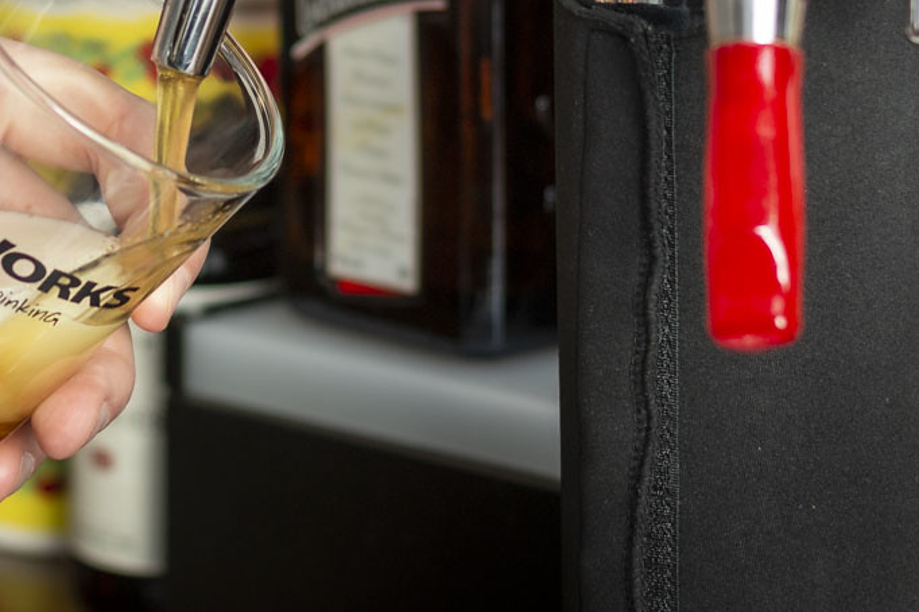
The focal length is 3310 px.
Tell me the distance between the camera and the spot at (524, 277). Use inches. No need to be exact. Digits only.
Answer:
39
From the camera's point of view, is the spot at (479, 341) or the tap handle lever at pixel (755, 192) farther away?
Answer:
spot at (479, 341)
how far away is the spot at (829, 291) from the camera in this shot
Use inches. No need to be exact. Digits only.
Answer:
30
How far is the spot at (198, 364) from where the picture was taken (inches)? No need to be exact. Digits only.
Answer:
41
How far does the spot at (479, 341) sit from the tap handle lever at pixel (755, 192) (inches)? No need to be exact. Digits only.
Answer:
13
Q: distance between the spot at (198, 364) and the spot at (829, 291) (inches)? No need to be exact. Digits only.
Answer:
12
